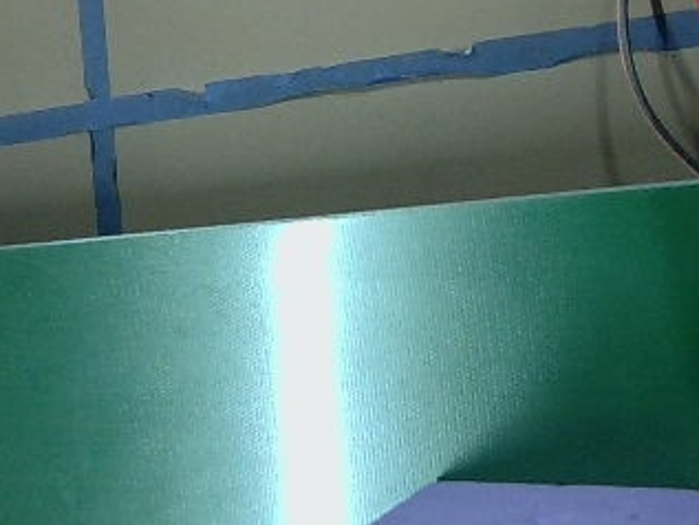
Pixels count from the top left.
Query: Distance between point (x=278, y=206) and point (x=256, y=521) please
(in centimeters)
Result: 10.4
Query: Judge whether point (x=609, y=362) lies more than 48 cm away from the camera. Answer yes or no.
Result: no
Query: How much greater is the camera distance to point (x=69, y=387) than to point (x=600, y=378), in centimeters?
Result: 6.0
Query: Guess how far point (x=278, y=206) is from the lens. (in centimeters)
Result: 31.3
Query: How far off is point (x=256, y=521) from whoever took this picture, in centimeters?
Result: 24.4
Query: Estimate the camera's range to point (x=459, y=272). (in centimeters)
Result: 21.7
